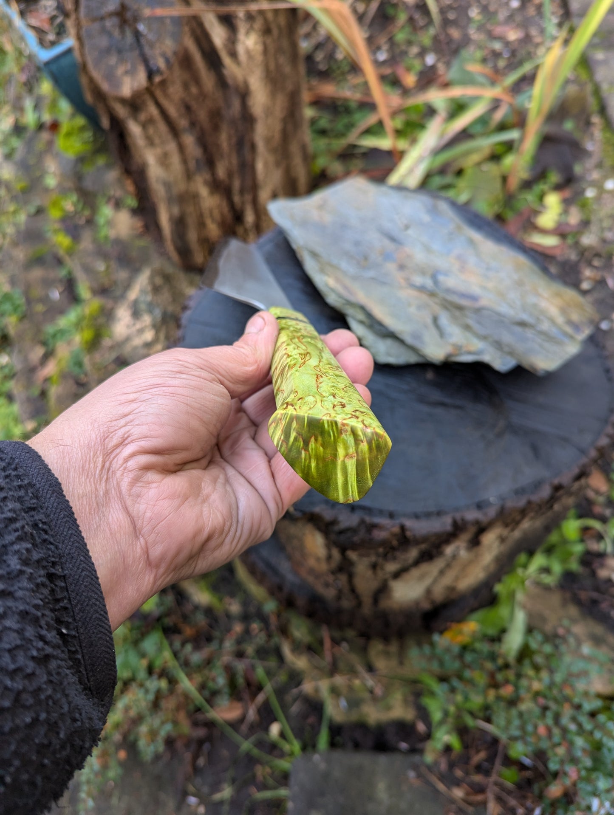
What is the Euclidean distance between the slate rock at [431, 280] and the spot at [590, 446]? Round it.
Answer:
18 cm
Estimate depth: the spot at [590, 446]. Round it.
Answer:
52 cm
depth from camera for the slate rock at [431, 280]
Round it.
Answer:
56 cm
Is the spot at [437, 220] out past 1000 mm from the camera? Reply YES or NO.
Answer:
NO
